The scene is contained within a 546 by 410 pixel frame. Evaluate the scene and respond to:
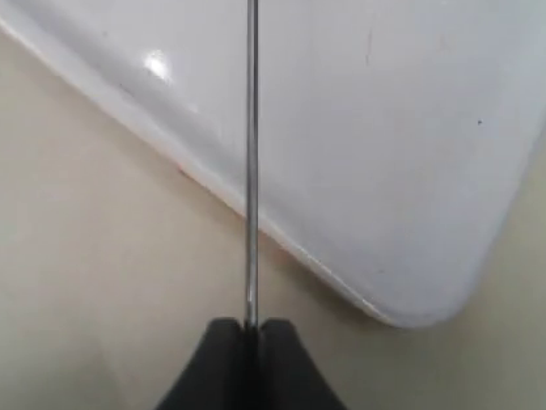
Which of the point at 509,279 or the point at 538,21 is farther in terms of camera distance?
the point at 538,21

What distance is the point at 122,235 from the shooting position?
0.166 meters

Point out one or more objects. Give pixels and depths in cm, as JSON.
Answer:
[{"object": "skewer", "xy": [250, 104], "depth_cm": 19.0}, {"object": "tray", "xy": [418, 104], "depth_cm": 22.3}]

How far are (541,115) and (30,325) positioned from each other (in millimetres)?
195

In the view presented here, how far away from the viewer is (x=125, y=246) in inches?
6.54

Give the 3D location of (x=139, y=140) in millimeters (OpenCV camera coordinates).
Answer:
(-36, -17, 173)

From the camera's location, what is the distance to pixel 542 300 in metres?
0.240

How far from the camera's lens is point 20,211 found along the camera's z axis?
0.155m

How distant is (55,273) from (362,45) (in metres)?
0.123

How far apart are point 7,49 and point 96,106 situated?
0.026m

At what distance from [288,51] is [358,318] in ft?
0.279

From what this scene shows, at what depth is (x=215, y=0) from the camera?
0.190 meters

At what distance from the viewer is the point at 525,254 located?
23.9 cm

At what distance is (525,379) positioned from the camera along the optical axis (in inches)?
9.00

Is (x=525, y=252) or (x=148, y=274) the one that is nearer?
(x=148, y=274)

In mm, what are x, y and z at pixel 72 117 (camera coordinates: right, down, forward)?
(-52, -23, 165)

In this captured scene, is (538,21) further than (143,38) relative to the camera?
Yes

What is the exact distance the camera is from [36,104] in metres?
0.161
